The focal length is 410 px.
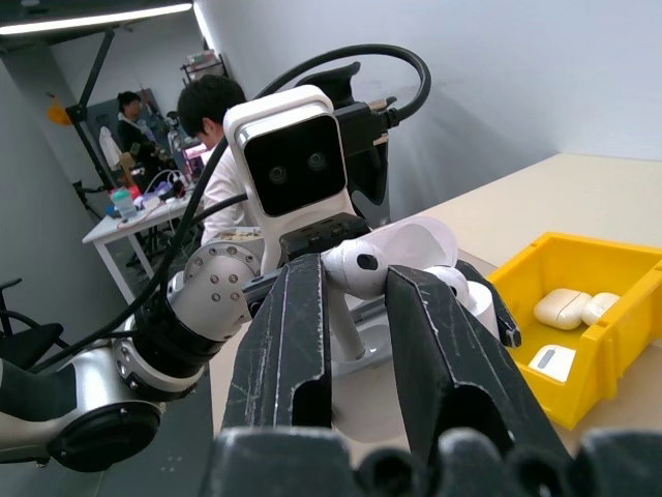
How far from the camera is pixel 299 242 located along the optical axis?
172 mm

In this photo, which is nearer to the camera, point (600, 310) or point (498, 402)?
point (498, 402)

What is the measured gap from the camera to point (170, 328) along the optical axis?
263mm

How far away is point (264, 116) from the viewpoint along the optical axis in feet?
0.534

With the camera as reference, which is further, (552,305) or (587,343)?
(552,305)

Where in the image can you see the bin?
(579, 331)

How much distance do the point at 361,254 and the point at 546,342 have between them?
342 mm

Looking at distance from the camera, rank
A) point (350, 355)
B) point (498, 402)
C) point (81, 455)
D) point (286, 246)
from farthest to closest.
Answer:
point (81, 455) → point (286, 246) → point (350, 355) → point (498, 402)

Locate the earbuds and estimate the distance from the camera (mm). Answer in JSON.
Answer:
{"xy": [357, 264], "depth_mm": 101}

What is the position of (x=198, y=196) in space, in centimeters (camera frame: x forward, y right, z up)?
(22.0, -6.9, 2.8)

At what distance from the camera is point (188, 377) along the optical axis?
0.284 metres

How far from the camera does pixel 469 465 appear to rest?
48mm

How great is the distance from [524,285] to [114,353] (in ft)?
1.159

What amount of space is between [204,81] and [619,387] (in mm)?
1276

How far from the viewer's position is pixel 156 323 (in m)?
0.263

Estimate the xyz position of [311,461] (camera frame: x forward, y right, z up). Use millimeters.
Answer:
(45, -2, -23)

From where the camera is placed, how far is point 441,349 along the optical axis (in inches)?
2.53

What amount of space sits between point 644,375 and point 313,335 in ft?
1.179

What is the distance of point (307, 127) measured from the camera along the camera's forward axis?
16.3 cm
